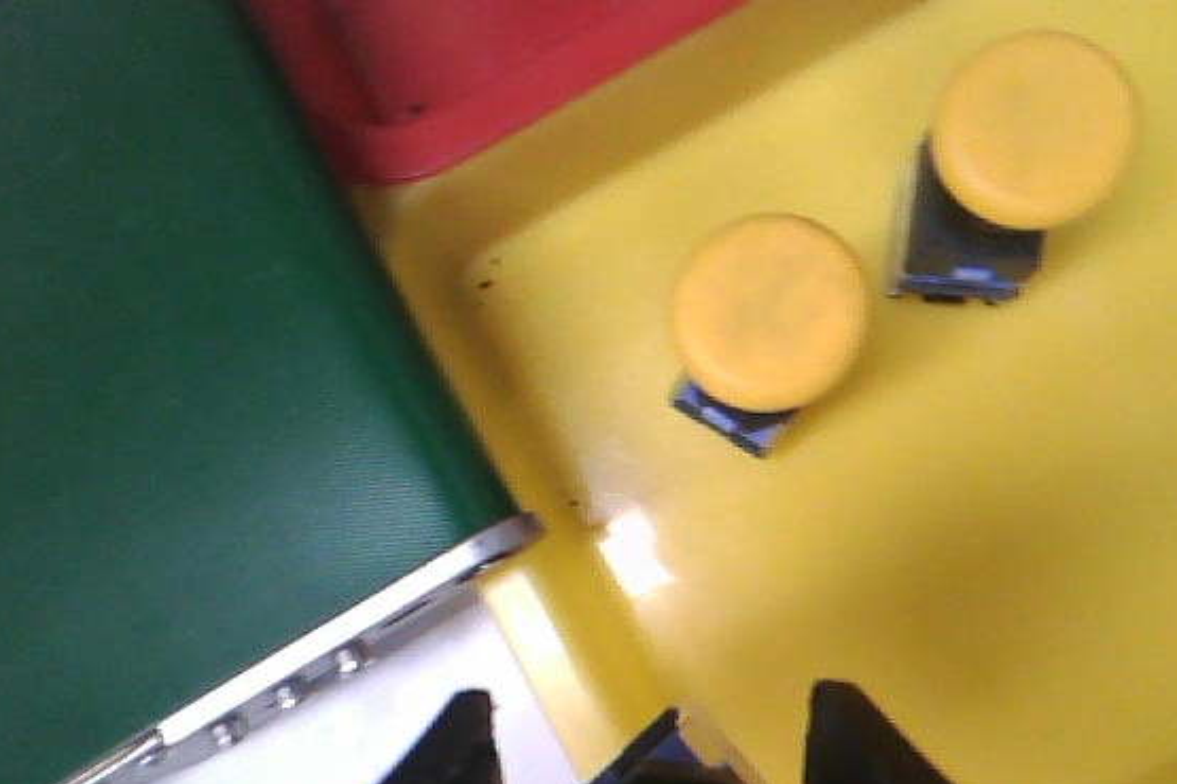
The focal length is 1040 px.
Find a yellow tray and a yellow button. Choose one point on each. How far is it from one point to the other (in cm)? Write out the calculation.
Yellow tray: at (1046, 528), depth ≈ 26.4 cm
Yellow button: at (1031, 138), depth ≈ 19.6 cm
Gap in the image plane ≈ 8.1 cm
Depth gap = 26.4 - 19.6 = 6.8 cm
Total distance = √(gap in the image plane² + depth gap²) = √(8.1² + 6.8²) = 10.6 cm
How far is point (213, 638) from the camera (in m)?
0.21
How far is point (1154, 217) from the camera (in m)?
0.27
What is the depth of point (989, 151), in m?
0.20
